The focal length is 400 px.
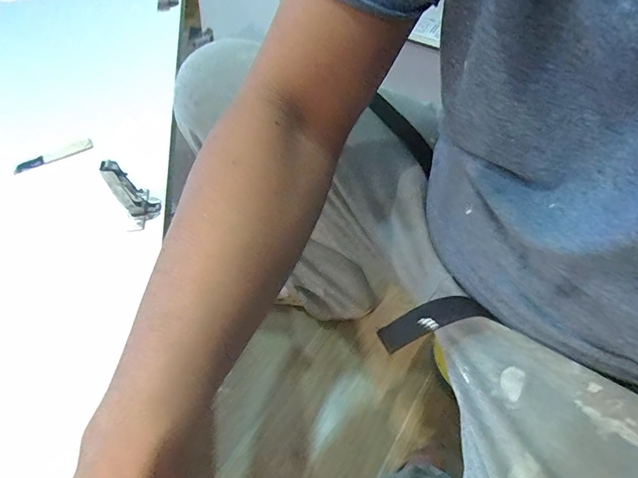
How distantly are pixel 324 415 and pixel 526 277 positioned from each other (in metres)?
0.49

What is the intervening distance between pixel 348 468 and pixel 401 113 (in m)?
0.53

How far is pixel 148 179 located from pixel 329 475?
34.89 inches

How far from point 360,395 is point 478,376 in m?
0.41

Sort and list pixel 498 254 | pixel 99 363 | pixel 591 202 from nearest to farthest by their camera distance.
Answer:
1. pixel 591 202
2. pixel 498 254
3. pixel 99 363

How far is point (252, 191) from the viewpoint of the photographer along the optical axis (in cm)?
23.8

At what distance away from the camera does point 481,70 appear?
0.23 m

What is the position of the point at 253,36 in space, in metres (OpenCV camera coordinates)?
(-0.234, -0.727, 1.429)

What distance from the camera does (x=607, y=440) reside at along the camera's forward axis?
0.809 ft

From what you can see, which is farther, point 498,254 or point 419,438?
point 419,438

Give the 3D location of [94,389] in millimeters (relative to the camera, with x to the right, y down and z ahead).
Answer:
(-473, 318, 842)

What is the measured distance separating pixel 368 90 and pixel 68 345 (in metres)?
0.82

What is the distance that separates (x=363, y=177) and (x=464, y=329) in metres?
0.17

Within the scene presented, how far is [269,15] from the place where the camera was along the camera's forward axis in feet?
4.83

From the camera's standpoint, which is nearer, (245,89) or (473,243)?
(245,89)

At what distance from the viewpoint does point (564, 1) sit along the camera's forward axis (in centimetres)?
19.5

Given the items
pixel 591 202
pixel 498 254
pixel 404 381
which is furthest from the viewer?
pixel 404 381

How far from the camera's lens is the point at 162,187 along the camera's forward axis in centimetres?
117.9

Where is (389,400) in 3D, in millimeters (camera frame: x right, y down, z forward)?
(120, 272, 672)

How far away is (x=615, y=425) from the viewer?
0.824ft

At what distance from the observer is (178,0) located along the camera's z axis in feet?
2.70

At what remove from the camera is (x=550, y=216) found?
238mm

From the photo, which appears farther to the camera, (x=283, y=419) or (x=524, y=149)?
(x=283, y=419)
